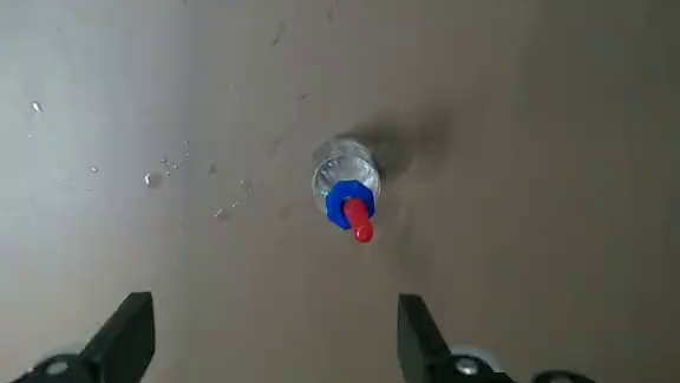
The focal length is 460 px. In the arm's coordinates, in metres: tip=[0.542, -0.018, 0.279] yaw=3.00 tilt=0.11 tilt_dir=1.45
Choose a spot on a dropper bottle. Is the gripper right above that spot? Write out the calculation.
Dropper bottle: at (346, 189)
Going straight down, the gripper lands at: (294, 134)
Error right in the picture: about 0.038 m
Error up in the picture: about -0.019 m
Picture right, in the arm's axes = (cos(yaw), sin(yaw)) = (cos(3.00), sin(3.00)) = (-0.990, 0.141)
Picture up, in the arm's axes = (-sin(yaw), cos(yaw)) = (-0.141, -0.990)
Move = error right * picture right + error up * picture up = 0.038 * (-0.990, 0.141) + (-0.019) * (-0.141, -0.990) = (-0.035, 0.024) m
New position = tip + move = (0.542, -0.018) + (-0.035, 0.024) = (0.507, 0.006) m
Distance to move = sqrt((-0.035)^2 + 0.024^2) = 0.042 m
Lined up (within 0.02 m)? 0.042 >= 0.02, so no
